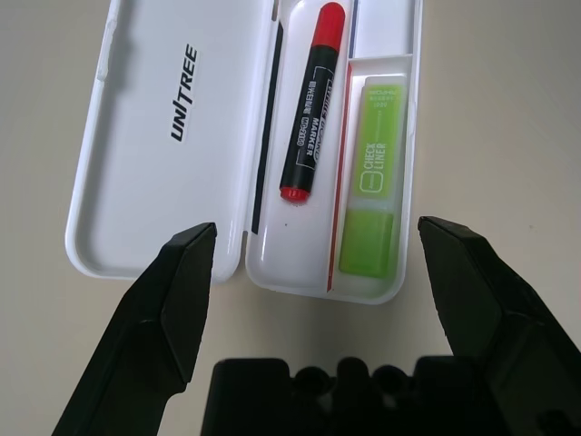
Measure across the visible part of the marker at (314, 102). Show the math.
True size ≈ 1.8 cm
Edge pixels: (298, 99), (328, 106)
Size in the image = √((328 − 298)² + (106 − 99)²) = 31 px
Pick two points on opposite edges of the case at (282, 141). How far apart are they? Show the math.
True size ≈ 16.0 cm
Edge pixels: (87, 125), (413, 153)
Size in the image = √((413 − 87)² + (153 − 125)²) = 327 px
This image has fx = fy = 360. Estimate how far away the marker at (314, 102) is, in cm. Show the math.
Distance = focal length × true size / size in the image = 360 × 1.8 / 31 = 20.9 cm
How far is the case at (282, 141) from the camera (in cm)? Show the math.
Distance = focal length × true size / size in the image = 360 × 16.0 / 327 = 17.6 cm
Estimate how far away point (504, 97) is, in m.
0.19
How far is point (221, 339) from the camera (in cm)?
20.4
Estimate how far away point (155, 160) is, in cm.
17.6
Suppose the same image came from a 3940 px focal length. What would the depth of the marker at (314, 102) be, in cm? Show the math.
Distance = focal length × true size / size in the image = 3940 × 1.8 / 31 = 228.8 cm
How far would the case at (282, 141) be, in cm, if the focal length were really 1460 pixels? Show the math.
Distance = focal length × true size / size in the image = 1460 × 16.0 / 327 = 71.4 cm
